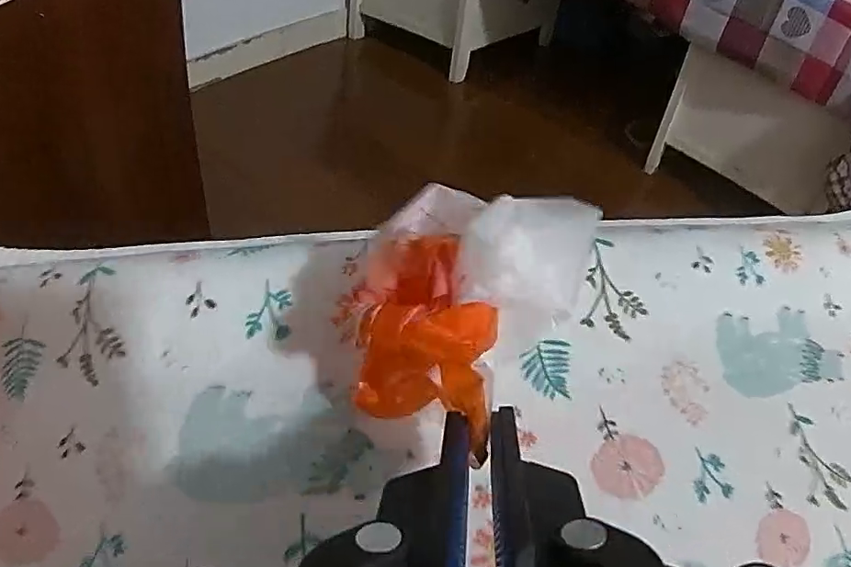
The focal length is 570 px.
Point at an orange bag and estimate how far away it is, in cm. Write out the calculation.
Location: (426, 344)
Edge pixels: (420, 409), (434, 236)
Size in pixels = √((434 - 420)² + (409 - 236)²) = 174 px
Real size ≈ 4.1 cm
Distance = focal length × real size / size in pixels = 570 × 4.1 / 174 = 13.4 cm
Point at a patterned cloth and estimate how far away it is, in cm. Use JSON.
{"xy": [773, 390], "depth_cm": 18.5}
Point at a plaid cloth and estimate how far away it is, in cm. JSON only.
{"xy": [834, 50], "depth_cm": 75.6}
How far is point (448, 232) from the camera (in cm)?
14.6
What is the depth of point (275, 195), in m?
0.95
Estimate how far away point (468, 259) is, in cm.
12.3
